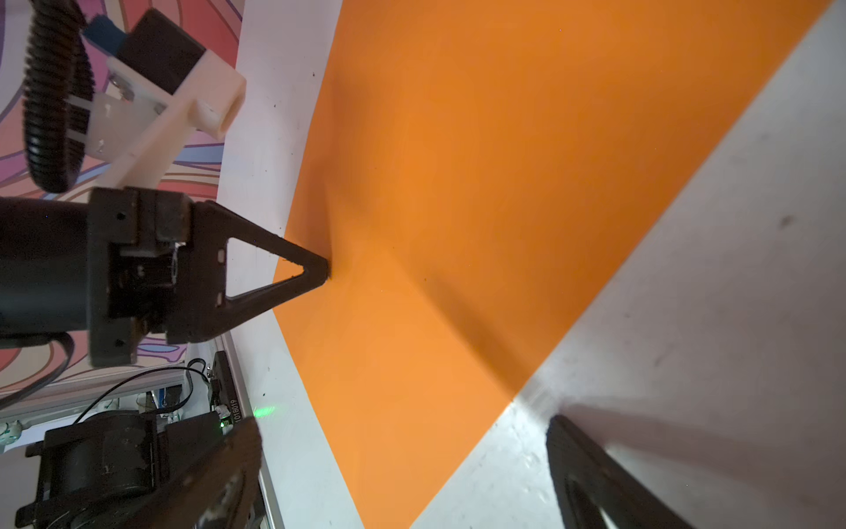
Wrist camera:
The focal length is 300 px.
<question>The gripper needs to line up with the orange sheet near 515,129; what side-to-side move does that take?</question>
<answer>0.038 m to the right or so.</answer>
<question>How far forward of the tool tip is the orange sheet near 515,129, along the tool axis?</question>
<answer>Roughly 0.055 m ahead of the tips.</answer>
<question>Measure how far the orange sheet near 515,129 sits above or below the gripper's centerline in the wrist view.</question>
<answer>Roughly 0.081 m up.</answer>
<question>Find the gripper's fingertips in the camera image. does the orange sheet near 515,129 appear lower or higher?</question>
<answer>The orange sheet near 515,129 is higher in the camera image.</answer>
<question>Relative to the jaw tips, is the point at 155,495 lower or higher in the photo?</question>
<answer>In the photo, the point at 155,495 appears lower than the jaw tips.</answer>
